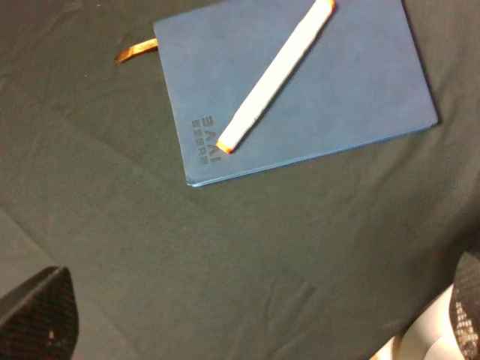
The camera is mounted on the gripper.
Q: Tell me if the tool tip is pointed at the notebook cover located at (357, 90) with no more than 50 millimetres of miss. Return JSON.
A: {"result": false}
